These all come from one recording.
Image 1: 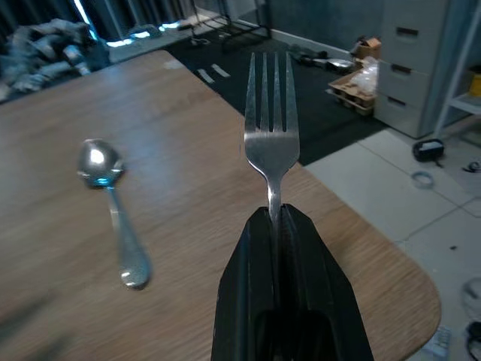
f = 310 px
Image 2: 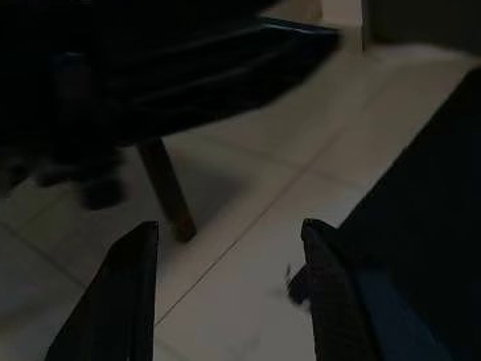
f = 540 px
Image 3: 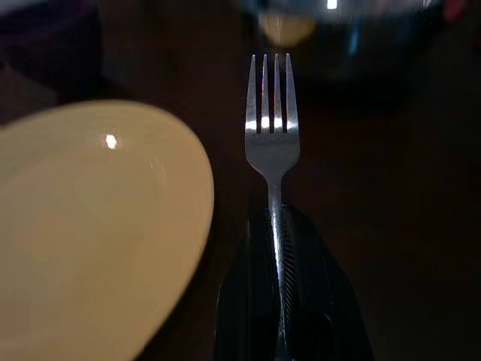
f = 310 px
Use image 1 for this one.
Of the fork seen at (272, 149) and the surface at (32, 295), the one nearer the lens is the fork seen at (272, 149).
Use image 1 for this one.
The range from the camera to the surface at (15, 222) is 27.8 cm.
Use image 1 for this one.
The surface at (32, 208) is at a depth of 28.9 cm.
